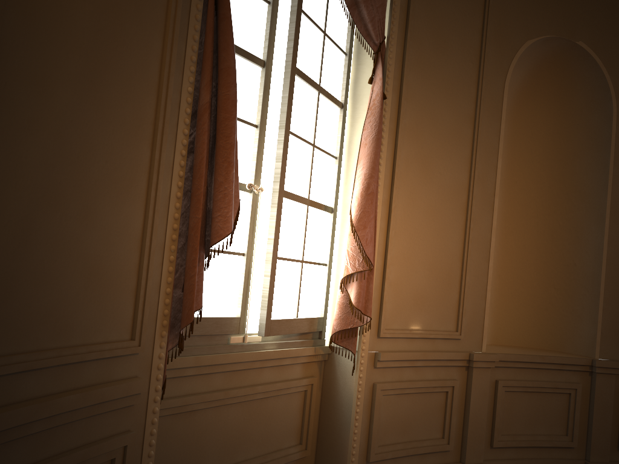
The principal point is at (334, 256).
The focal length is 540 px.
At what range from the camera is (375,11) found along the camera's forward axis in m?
2.97

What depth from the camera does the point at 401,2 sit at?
313 centimetres

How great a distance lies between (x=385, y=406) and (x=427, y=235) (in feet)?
3.48

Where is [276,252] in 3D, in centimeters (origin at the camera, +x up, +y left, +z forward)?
(2, 28, 261)

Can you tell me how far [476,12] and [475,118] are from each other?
0.69 meters

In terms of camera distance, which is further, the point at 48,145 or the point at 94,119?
the point at 94,119

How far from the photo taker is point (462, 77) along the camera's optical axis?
346 cm

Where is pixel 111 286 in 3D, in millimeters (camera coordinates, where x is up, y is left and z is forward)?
(-92, 702, 1690)

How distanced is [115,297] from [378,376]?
1.78 meters

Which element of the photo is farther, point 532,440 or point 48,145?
point 532,440

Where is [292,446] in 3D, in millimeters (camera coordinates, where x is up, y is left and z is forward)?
(-1055, 233, 2976)

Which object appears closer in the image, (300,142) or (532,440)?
(300,142)

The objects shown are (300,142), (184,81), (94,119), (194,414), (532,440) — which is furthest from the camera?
(532,440)

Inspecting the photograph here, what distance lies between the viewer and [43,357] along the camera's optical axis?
1438mm

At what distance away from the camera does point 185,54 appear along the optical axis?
1.94 m

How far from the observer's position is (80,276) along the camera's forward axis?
1.57 m

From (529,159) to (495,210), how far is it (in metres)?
0.91

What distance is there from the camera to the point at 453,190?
3430 mm

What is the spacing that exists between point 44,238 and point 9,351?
30 cm

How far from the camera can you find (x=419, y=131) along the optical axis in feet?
10.7

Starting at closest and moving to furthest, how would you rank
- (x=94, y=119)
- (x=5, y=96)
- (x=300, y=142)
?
(x=5, y=96) → (x=94, y=119) → (x=300, y=142)

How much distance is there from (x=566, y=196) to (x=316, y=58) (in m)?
2.35

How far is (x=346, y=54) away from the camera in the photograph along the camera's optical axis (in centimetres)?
317
